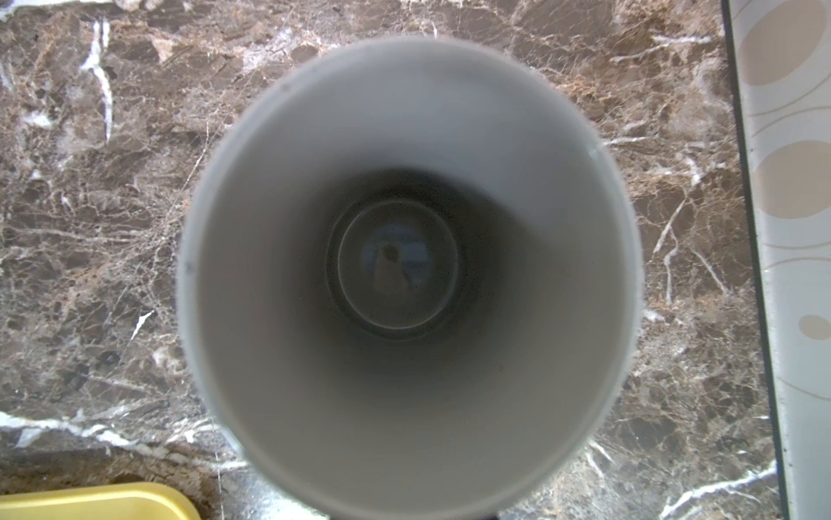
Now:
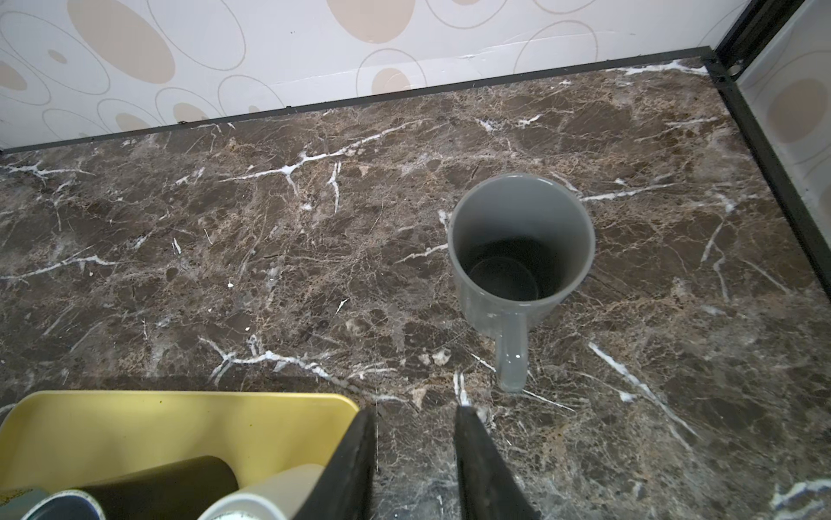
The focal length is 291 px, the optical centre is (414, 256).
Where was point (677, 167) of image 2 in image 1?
[653, 113]
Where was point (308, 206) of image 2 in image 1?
[42, 117]
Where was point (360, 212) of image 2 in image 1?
[163, 143]
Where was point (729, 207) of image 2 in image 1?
[695, 178]
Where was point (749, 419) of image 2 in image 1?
[660, 436]
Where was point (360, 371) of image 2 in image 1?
[187, 431]
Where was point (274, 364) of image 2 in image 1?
[16, 435]
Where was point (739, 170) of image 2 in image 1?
[716, 125]
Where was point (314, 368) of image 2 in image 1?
[101, 434]
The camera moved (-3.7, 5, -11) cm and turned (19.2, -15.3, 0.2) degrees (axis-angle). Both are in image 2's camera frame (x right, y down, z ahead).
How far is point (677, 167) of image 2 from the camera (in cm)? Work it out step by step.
Same point in image 1: (653, 113)
Lens distortion: small, but non-square pixels can throw off triangulation
Depth by eye ≈ 28.7 cm
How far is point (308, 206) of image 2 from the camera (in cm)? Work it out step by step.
Same point in image 1: (42, 117)
Lens distortion: small
Corrected for the turn = (42, 117) rotated by (-19.2, 15.3, -0.2) degrees = (215, 242)
Disparity in x = 215 − 308 = -93 px
Pixels from centre = 215 − 414 = -199 px
Depth = (focal length × move right − pixels from centre × move ahead) / disparity = (291 × (-3.7) − (-199) × (-11)) / (-93) = (-1076.7 − 2189) / (-93) = -3265.7 / (-93) = 35.1 cm
